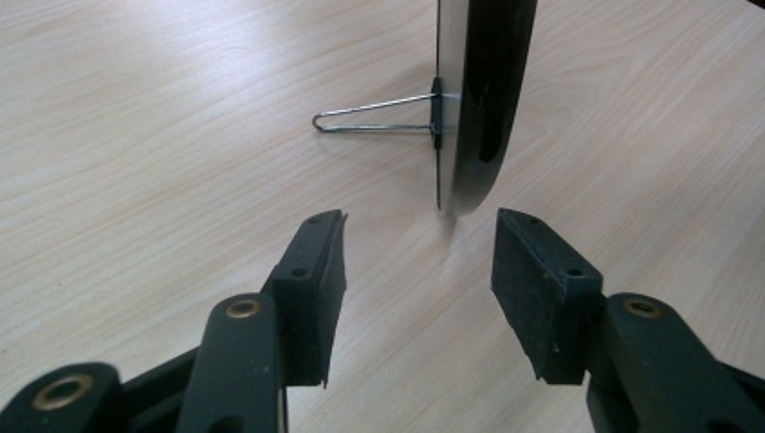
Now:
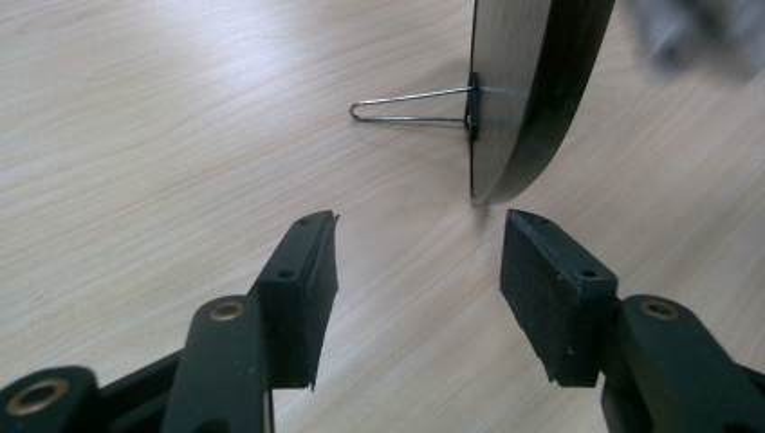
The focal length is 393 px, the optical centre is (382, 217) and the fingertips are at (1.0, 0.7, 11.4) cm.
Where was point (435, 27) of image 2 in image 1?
[401, 31]
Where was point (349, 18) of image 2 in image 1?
[316, 24]
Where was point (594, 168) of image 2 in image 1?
[564, 170]
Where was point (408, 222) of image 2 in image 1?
[374, 235]
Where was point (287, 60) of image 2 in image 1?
[252, 70]
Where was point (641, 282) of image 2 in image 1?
[617, 280]
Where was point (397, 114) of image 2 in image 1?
[362, 123]
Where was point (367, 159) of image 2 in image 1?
[331, 171]
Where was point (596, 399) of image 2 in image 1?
[582, 397]
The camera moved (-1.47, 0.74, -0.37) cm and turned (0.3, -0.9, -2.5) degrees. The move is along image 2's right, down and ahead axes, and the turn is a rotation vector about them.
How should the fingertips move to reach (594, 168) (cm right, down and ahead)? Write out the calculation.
Same point in image 1: (564, 170)
Lens distortion: small
With the camera's turn undone = (564, 170) rotated by (-0.3, 0.9, 2.5) degrees = (573, 180)
Parallax in x = 573 - 594 = -21 px
Pixels from centre = 573 - 382 = 191 px
Depth = (focal length * move right - pixels from centre * move ahead) / parallax = (393 * (-1.47) - 191 * (-0.37)) / (-21) = (-577.71 - (-70.67)) / (-21) = -507.04 / (-21) = 24.1 cm
Right of the camera = (x - centre x) * depth / focal length = (594 - 382) * 24.1 / 393 = 13.0 cm
Down from the camera = (y - centre y) * depth / focal length = (168 - 217) * 24.1 / 393 = -3.0 cm
From the fingertips = (right, down, depth) - fingertips = (13.0, -3.0, 24.1) - (1.0, 0.7, 11.4) = (12.0, -3.7, 12.7) cm
Between the fingers? no
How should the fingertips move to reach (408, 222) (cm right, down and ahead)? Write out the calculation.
Same point in image 1: (374, 235)
Lens distortion: small
With the camera's turn undone = (374, 235) rotated by (-0.3, 0.9, 2.5) degrees = (379, 237)
Parallax in x = 379 - 408 = -29 px
Pixels from centre = 379 - 382 = -3 px
Depth = (focal length * move right - pixels from centre * move ahead) / parallax = (393 * (-1.47) - (-3) * (-0.37)) / (-29) = (-577.71 - 1.11) / (-29) = -578.82 / (-29) = 20.0 cm
Right of the camera = (x - centre x) * depth / focal length = (408 - 382) * 20.0 / 393 = 1.3 cm
Down from the camera = (y - centre y) * depth / focal length = (222 - 217) * 20.0 / 393 = 0.3 cm
From the fingertips = (right, down, depth) - fingertips = (1.3, 0.3, 20.0) - (1.0, 0.7, 11.4) = (0.3, -0.4, 8.6) cm
Between the fingers? no
